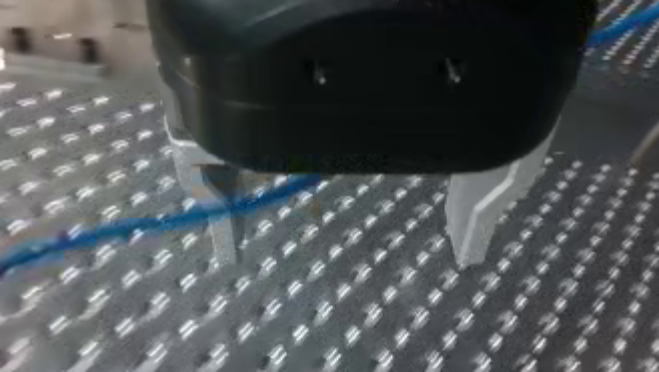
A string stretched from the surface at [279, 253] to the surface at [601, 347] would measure 0.14 meters.
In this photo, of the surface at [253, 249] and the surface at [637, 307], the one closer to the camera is the surface at [253, 249].
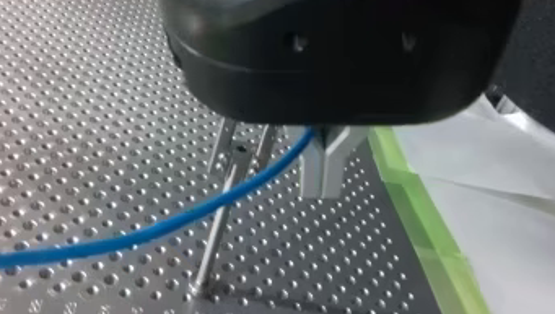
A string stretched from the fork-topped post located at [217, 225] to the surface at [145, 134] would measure 0.19 meters.
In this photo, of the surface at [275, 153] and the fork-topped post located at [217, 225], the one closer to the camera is the fork-topped post located at [217, 225].
